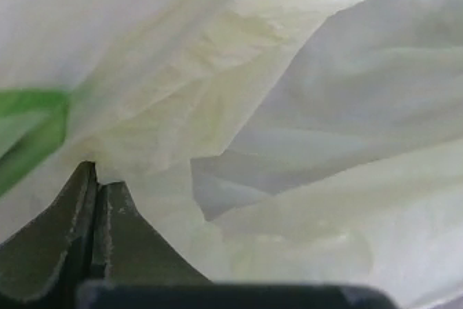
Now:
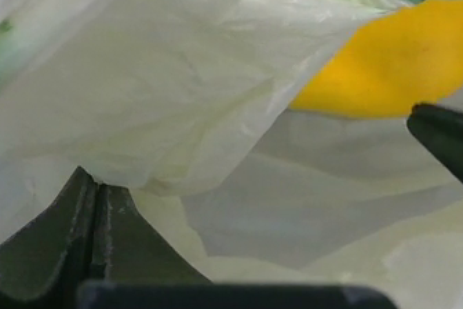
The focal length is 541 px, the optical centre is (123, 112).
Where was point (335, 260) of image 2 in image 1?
[332, 240]
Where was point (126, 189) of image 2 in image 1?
on the gripper
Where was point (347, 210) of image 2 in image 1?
[339, 185]
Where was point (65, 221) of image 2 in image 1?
on the gripper
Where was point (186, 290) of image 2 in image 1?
on the gripper
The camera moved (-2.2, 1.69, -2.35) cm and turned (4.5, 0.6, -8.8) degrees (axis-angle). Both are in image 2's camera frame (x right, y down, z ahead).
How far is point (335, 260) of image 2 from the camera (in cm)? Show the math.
Match in image 1: (332, 240)
Lens distortion: small
Corrected for the turn = (332, 240) rotated by (-4.5, -0.6, 8.8) degrees = (305, 316)
Shift in y = 316 - 260 = 56 px
Pixels from centre = 316 - 112 = 204 px
Depth = (focal length × move down - pixels from centre × move ahead) / shift = (541 × 1.69 - 204 × (-2.35)) / 56 = (914.29 - (-479.4)) / 56 = 1393.69 / 56 = 24.9 cm
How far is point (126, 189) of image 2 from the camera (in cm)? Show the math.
Match in image 1: it moves with the camera, so can't triangulate
Depth ≈ 12.4 cm
